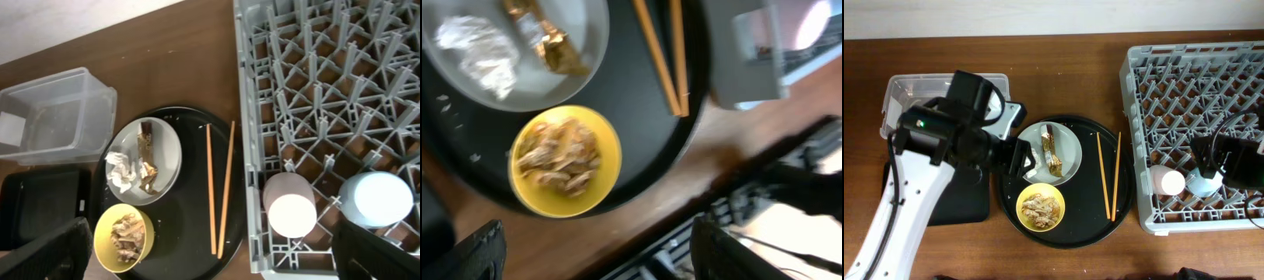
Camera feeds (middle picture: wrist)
Input: Estimate the white tissue @ x=478, y=46's real width, not how big it looks in the image.
Output: 5.3 centimetres
